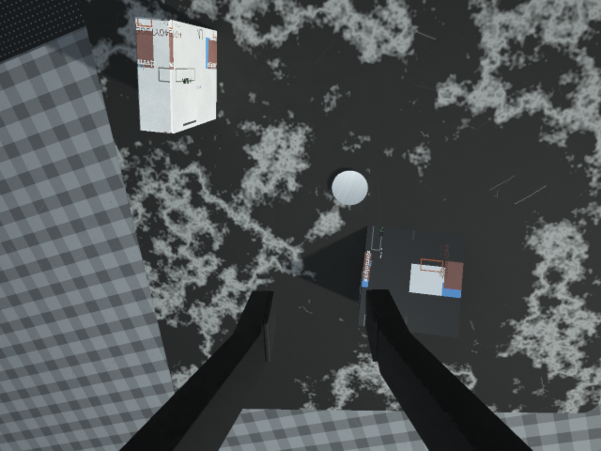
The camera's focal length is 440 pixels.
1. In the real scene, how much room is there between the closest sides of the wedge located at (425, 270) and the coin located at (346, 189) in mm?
Roughly 19mm.
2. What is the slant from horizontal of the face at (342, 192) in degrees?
Roughly 0 deg.
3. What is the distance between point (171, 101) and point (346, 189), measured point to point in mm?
Roughly 136mm.
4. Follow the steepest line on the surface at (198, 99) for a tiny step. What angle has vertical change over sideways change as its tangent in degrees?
Roughly 90 deg.
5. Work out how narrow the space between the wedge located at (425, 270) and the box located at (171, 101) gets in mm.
Roughly 135mm.
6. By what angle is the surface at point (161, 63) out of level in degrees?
Roughly 0 deg.
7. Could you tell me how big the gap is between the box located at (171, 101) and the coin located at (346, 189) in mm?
Roughly 95mm.
